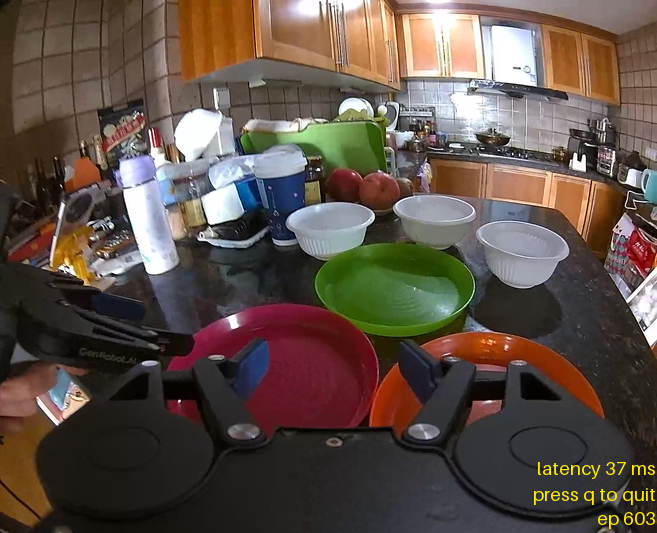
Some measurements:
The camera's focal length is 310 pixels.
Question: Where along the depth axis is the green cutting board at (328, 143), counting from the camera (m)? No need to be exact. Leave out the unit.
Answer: 0.7

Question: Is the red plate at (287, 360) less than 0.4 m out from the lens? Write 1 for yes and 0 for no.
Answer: 1

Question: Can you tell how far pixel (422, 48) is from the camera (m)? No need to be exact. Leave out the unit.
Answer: 2.1

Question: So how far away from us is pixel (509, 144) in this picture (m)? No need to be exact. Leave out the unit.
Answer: 2.5

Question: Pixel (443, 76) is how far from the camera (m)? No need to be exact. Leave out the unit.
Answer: 2.2

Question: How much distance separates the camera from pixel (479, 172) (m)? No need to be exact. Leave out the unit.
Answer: 2.3

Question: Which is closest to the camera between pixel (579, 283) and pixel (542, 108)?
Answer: pixel (579, 283)

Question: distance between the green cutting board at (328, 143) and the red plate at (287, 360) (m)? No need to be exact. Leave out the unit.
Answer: 0.6

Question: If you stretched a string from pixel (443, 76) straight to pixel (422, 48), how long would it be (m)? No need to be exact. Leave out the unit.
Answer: 0.3

